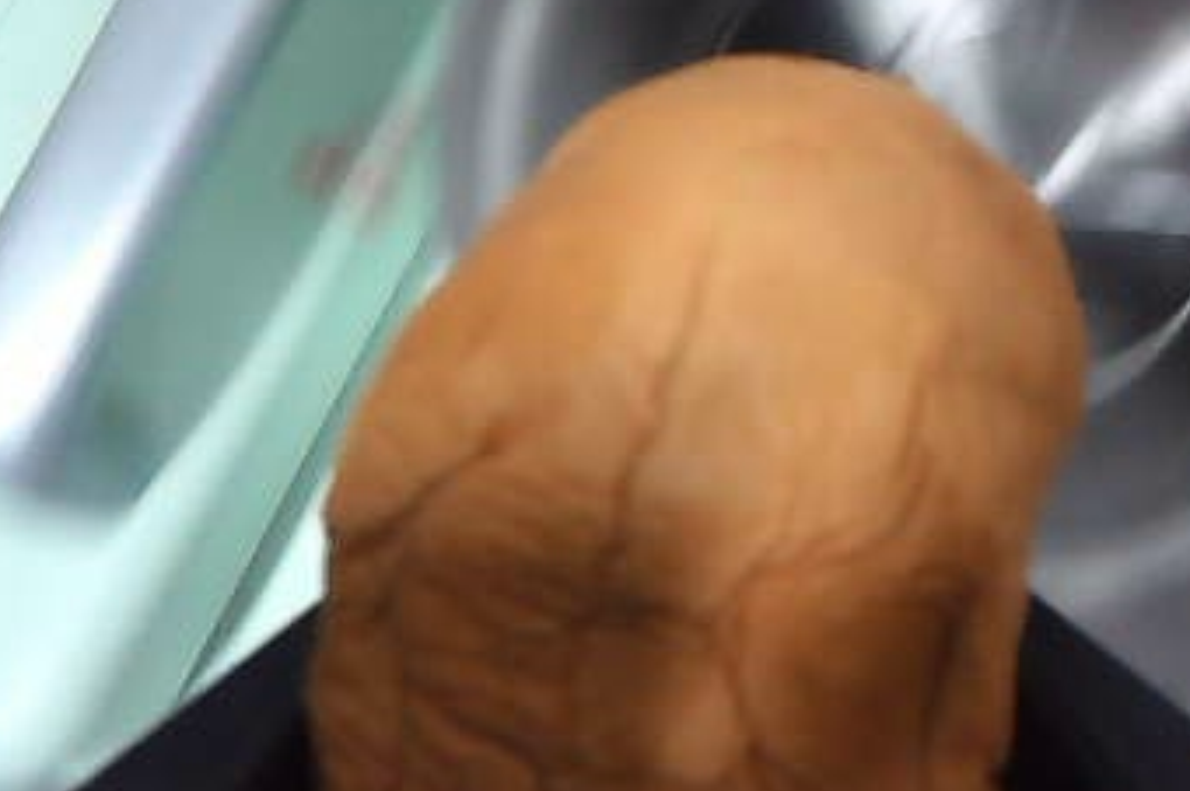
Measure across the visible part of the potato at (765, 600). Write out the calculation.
Real size ≈ 4.2 cm
Edge pixels: (330, 553), (1019, 629)
Apparent size = sqrt((1019 - 330)^2 + (629 - 553)^2) = 693 px
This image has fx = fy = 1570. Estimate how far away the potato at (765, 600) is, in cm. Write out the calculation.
Distance from the camera = focal length * real size / apparent size = 1570 * 4.2 / 693 = 9.5 cm
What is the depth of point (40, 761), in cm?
25.5
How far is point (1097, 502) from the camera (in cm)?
21.6
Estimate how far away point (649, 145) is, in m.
0.10
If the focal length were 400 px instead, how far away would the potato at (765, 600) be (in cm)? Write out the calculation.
Distance from the camera = focal length * real size / apparent size = 400 * 4.2 / 693 = 2.4 cm
